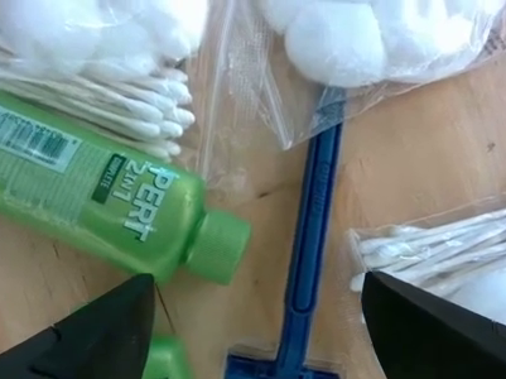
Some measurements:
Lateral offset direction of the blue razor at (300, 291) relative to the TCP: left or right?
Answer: Right
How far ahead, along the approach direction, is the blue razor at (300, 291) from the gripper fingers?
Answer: 0.023 m
